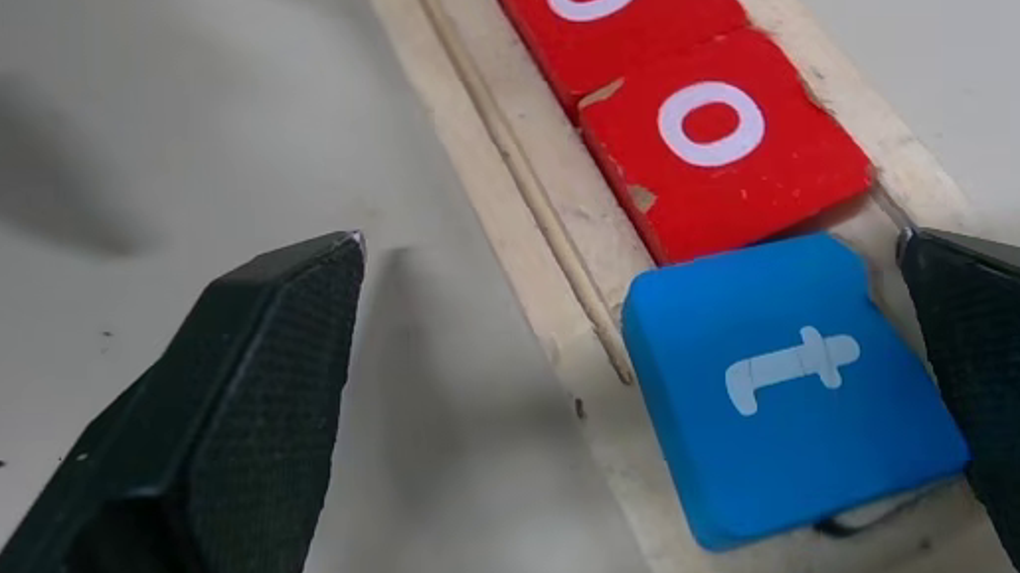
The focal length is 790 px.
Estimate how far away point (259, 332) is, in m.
0.07
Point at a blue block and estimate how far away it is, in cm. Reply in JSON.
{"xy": [793, 408], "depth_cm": 8.3}
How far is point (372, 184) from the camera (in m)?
0.12
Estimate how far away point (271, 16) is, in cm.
13.9
